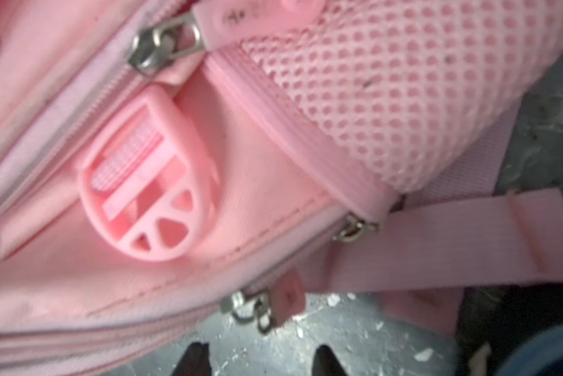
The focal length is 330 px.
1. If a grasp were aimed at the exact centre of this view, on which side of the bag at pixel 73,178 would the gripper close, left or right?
Right.
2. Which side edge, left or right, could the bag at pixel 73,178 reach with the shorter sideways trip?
Left.
